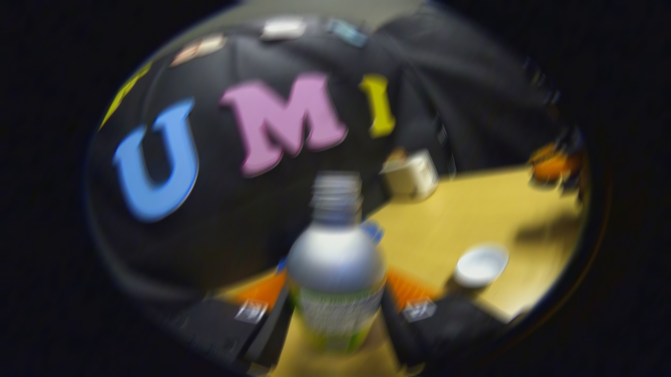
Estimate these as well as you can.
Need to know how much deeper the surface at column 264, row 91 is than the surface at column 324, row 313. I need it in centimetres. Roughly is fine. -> 31
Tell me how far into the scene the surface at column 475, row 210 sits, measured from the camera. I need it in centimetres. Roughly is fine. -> 32
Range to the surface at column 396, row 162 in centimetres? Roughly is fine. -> 60
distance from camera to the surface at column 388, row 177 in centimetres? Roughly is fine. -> 63
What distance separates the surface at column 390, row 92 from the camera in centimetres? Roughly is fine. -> 64
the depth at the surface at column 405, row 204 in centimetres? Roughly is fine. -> 57
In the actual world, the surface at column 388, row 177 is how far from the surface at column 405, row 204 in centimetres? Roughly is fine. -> 14
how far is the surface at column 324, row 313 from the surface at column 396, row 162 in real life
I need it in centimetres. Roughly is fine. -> 61
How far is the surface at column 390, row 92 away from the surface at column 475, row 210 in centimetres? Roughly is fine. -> 67
